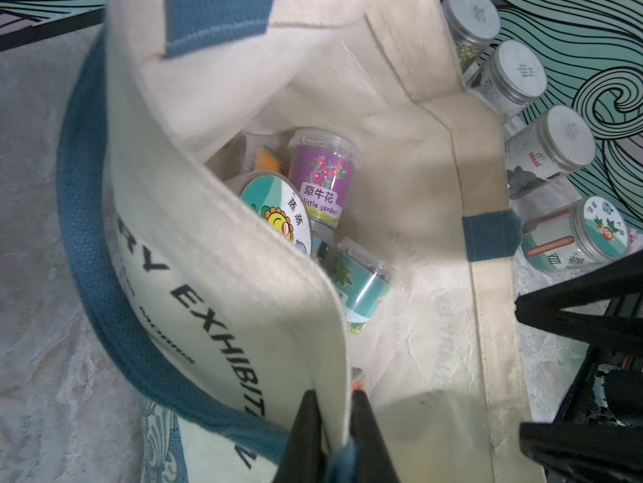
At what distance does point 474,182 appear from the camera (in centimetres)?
20.5

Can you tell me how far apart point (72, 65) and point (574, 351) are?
720 mm

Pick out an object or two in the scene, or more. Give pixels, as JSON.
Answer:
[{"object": "cream canvas bag", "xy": [222, 292]}]

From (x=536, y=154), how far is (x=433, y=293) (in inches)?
11.25

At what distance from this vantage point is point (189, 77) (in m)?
0.091

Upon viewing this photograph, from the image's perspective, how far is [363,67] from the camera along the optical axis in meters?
0.164

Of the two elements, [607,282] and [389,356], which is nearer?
[607,282]

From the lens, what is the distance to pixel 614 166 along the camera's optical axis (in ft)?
1.595

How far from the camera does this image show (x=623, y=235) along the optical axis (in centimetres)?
34.4

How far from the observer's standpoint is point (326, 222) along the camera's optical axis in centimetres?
26.0

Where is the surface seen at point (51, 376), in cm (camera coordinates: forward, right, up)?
(23.1, -22.4, -10.4)

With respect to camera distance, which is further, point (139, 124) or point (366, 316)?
point (366, 316)

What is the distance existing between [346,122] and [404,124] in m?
0.049

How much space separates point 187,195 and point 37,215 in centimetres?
28.7

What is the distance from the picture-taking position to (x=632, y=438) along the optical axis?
0.086 metres

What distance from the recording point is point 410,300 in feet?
0.891

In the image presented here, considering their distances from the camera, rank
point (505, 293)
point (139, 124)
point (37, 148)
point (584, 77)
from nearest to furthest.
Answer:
point (139, 124)
point (505, 293)
point (37, 148)
point (584, 77)

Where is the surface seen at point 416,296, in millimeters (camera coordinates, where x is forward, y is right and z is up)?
(265, 96, -52)
